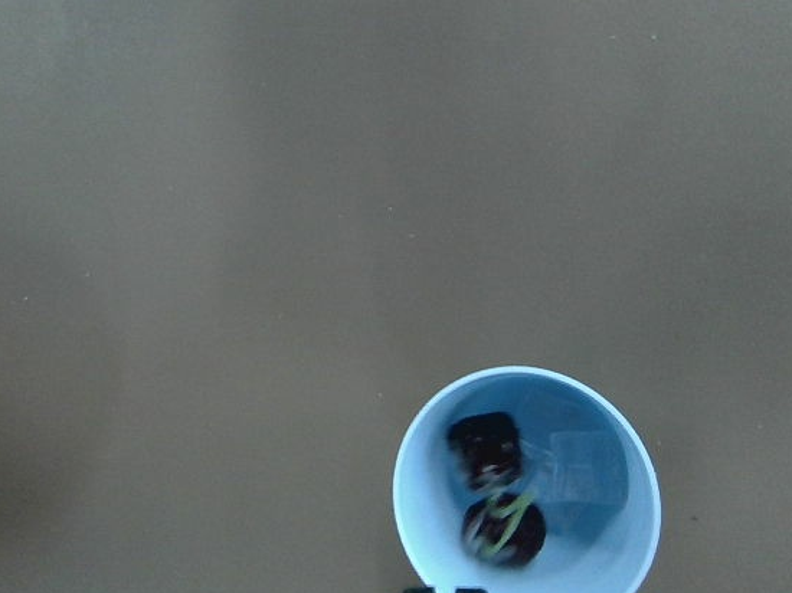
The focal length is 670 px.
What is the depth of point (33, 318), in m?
0.355
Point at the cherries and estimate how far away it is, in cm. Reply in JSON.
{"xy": [488, 461], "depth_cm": 24.4}
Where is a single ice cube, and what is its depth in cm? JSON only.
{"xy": [585, 475], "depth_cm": 24.0}
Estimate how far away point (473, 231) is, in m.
0.285
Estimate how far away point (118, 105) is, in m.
0.349
